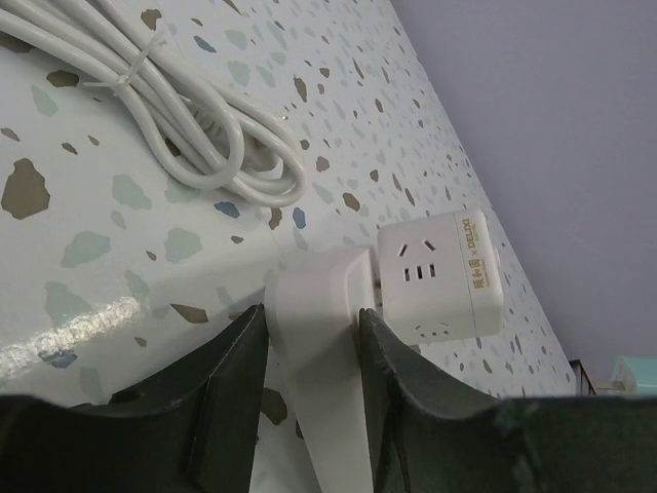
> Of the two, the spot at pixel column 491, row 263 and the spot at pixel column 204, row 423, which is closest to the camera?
the spot at pixel column 204, row 423
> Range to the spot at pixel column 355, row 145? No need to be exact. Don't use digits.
thirty-seven centimetres
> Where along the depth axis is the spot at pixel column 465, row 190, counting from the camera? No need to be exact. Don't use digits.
fifty-eight centimetres
